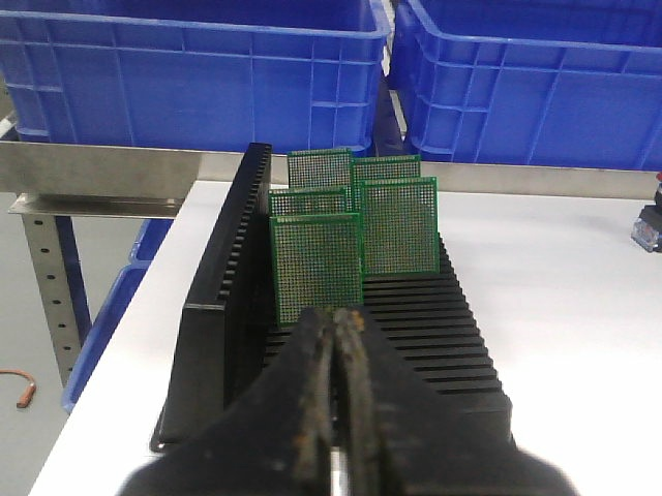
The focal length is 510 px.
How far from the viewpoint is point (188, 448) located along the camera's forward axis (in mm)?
62

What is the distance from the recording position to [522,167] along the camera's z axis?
611mm

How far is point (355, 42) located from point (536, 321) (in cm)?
32.1

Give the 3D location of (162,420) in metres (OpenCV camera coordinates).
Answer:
(-0.092, 0.106, 0.279)

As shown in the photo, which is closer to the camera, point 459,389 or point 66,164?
point 459,389

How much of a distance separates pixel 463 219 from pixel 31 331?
133.3 centimetres

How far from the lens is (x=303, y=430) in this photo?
6.8 cm

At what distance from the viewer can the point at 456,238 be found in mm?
520

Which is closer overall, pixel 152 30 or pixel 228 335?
pixel 228 335

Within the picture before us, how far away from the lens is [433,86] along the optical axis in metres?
0.56

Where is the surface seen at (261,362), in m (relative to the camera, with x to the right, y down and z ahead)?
(-0.045, 0.087, 0.323)

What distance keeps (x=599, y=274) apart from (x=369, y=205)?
9.54 inches

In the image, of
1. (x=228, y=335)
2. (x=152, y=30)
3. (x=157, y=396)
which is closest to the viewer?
(x=228, y=335)

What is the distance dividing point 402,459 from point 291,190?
328 millimetres

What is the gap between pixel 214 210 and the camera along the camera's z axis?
54.1 centimetres

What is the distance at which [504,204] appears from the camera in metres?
0.60

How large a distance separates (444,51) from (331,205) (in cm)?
25.4

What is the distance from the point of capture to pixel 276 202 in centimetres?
38.2

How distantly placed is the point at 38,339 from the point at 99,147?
1042mm

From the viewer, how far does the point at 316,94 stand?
1.836 ft

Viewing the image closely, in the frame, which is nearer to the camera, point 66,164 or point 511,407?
point 511,407

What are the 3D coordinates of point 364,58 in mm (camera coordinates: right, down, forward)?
(34, -175, 535)

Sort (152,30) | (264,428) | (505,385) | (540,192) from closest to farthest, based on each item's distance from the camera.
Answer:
(264,428)
(505,385)
(152,30)
(540,192)
